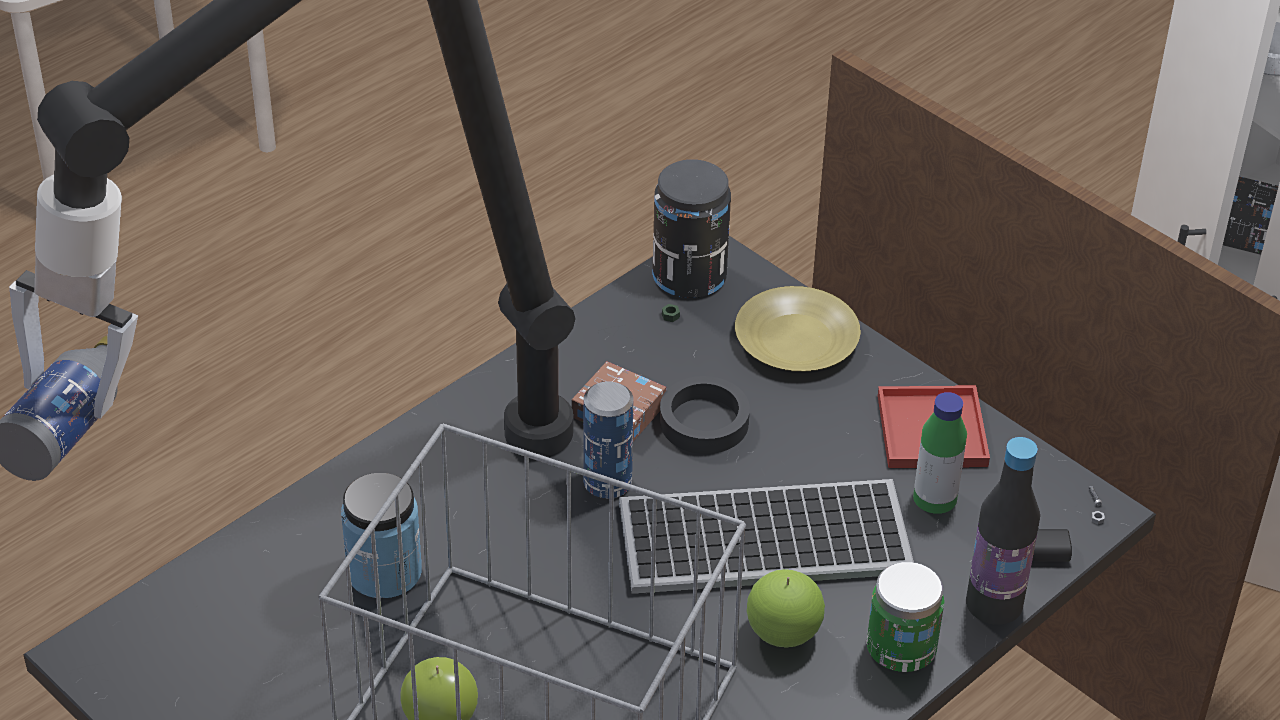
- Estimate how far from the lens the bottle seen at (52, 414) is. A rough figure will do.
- 2.2 metres
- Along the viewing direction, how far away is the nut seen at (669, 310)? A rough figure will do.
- 2.8 metres
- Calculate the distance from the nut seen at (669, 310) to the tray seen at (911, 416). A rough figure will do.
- 0.3 metres
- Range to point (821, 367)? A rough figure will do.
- 2.7 metres
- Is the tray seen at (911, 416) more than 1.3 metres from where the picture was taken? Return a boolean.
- true
